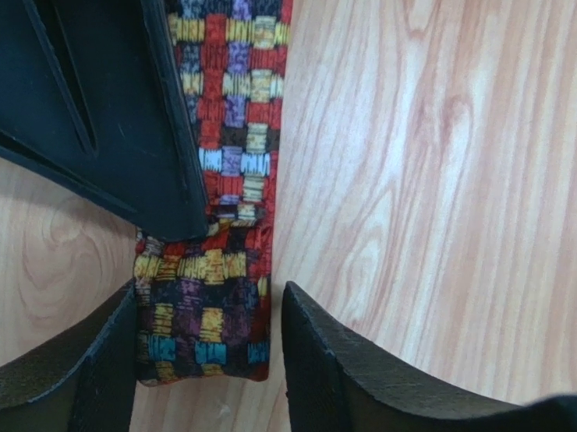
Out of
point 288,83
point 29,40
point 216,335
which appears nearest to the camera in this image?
point 29,40

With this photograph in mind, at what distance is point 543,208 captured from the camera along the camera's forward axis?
16.9 centimetres

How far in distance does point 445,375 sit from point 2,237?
5.63 inches

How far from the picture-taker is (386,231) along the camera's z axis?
0.161 metres

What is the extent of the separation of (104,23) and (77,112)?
0.065 feet

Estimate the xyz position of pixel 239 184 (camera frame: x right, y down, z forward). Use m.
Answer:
(-0.014, -0.009, 0.145)

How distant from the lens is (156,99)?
11.3 centimetres

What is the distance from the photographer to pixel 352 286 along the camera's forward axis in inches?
6.27

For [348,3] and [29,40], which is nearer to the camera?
[29,40]

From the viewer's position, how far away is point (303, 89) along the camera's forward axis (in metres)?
0.159

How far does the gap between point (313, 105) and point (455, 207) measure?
0.054m

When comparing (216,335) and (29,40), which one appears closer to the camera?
(29,40)

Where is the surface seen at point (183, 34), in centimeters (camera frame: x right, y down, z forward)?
(-3.0, -5.1, 14.2)

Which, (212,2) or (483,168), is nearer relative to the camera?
(212,2)

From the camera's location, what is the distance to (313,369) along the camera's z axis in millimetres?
102

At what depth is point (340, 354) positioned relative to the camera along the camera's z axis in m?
0.093

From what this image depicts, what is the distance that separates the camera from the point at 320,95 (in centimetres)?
16.0

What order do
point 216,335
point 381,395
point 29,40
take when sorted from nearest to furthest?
1. point 381,395
2. point 29,40
3. point 216,335

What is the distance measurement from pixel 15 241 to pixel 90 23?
76 millimetres

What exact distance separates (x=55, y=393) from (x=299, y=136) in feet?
0.360

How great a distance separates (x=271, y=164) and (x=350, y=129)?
0.029m

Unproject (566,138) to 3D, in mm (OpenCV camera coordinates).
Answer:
(85, -24, 171)

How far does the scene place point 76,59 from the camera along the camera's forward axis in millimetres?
105
